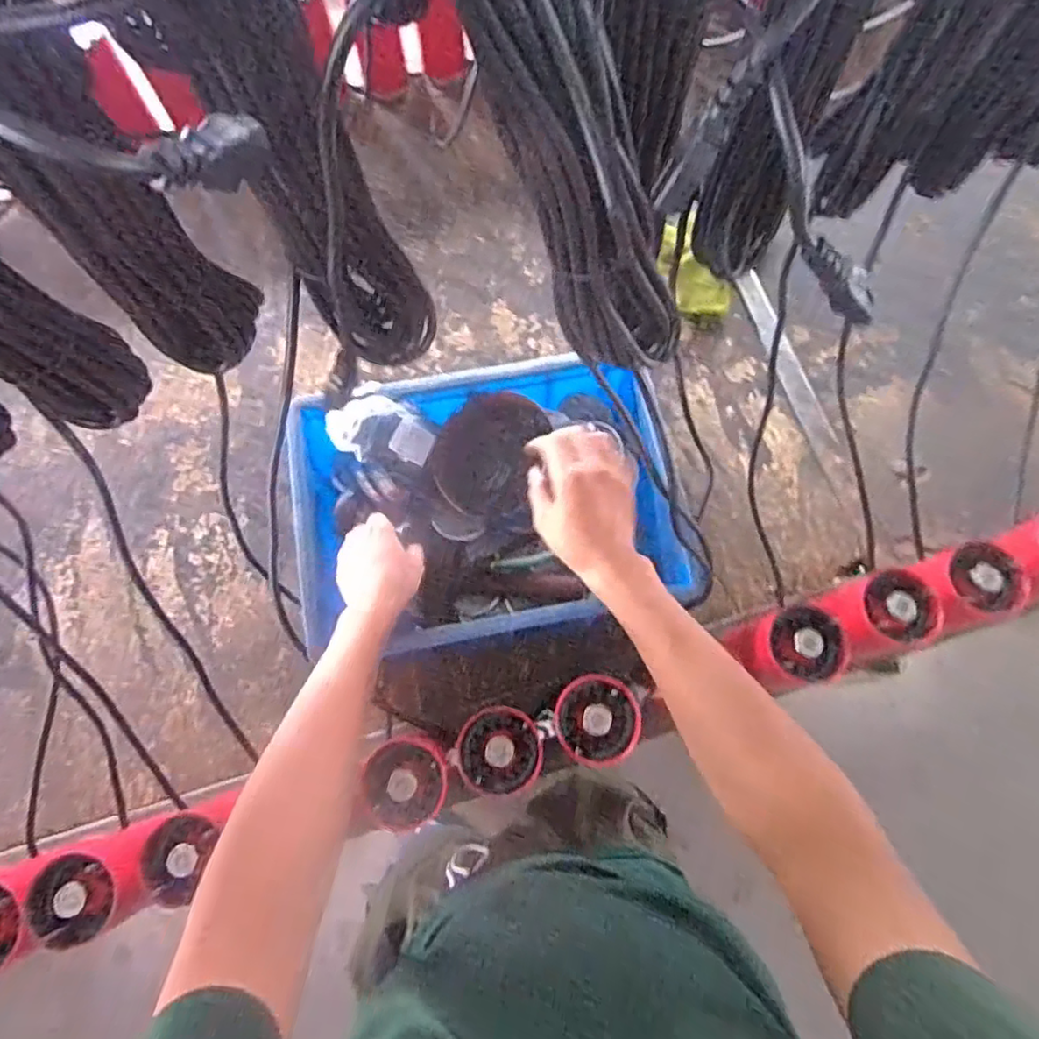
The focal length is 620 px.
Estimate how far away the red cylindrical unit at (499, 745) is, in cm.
57.3
